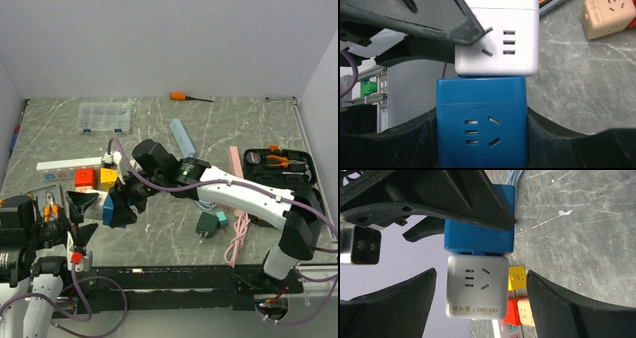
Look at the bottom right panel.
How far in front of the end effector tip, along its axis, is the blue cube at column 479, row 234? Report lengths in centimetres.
1.1 centimetres
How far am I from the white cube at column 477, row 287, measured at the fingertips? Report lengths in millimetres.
20 millimetres
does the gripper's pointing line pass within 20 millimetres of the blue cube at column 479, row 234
No
